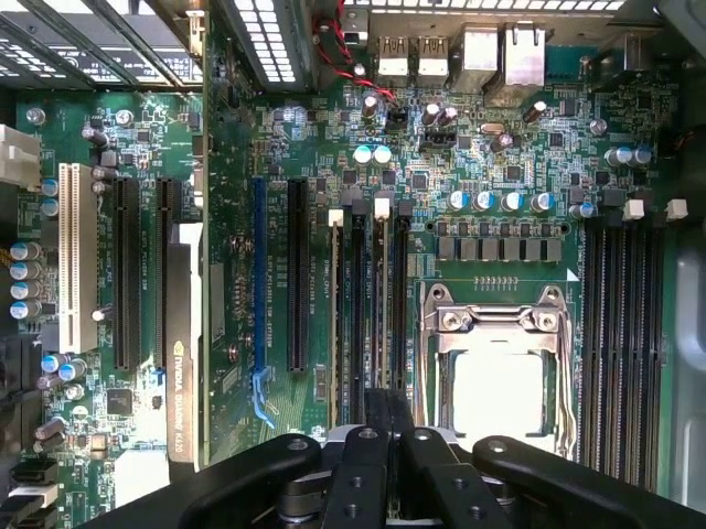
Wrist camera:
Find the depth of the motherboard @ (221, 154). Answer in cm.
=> approx. 15.0 centimeters
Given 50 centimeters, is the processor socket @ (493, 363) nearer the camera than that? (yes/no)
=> yes
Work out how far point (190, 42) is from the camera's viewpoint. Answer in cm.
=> approx. 14.2 centimeters
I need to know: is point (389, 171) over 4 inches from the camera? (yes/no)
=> yes
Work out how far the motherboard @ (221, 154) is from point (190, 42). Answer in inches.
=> approx. 1.5 inches
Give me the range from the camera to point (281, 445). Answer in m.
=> approx. 0.101 meters
